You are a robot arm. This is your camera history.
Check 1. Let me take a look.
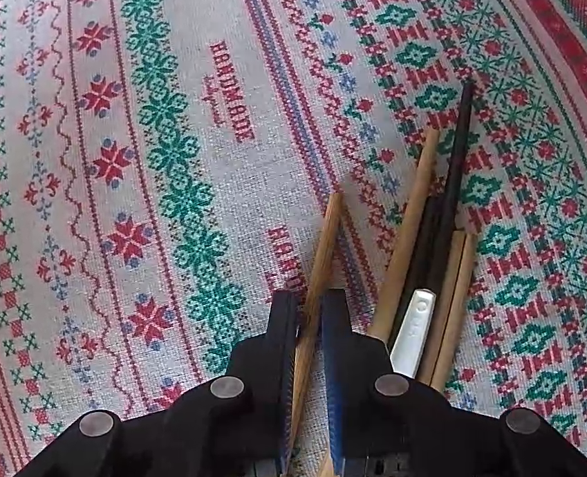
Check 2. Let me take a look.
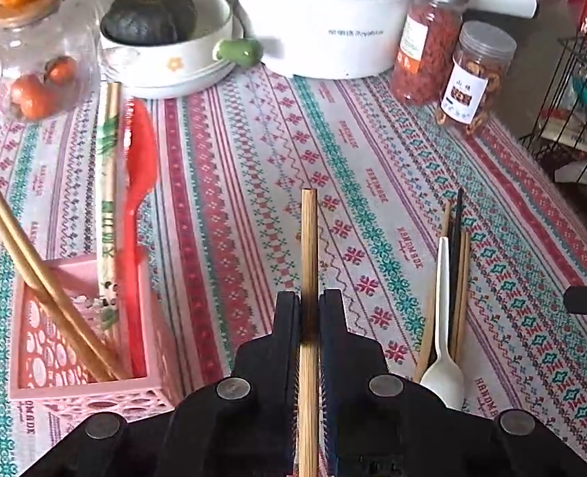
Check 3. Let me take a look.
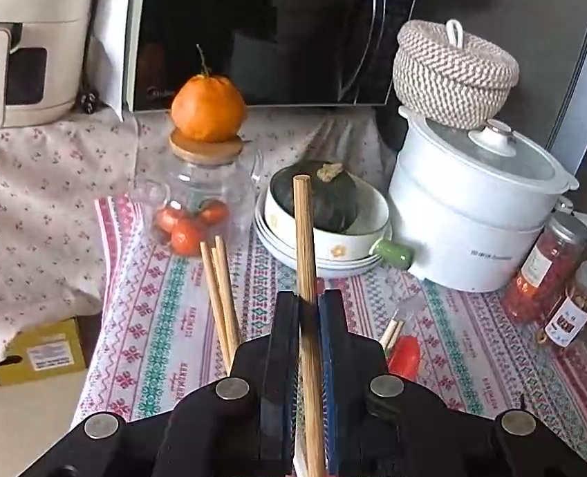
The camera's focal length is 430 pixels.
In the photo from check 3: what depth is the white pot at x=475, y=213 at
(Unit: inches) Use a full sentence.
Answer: The distance from the camera to the white pot at x=475, y=213 is 18.2 in.
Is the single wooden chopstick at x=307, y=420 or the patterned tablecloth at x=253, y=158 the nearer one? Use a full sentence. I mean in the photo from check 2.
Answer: The nearer to the camera, of the single wooden chopstick at x=307, y=420 and the patterned tablecloth at x=253, y=158, is the single wooden chopstick.
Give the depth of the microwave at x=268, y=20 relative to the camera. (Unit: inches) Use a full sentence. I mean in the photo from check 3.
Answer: The z-distance from the camera to the microwave at x=268, y=20 is 20.7 in.
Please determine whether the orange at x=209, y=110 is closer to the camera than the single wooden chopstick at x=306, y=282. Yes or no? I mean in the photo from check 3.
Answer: no
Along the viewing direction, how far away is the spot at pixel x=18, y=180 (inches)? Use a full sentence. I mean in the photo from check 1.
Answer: The estimated depth of the spot at pixel x=18, y=180 from the camera is 5.6 in.
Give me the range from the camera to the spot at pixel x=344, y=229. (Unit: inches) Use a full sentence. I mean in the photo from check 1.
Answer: From the lens, the spot at pixel x=344, y=229 is about 5.3 in away.
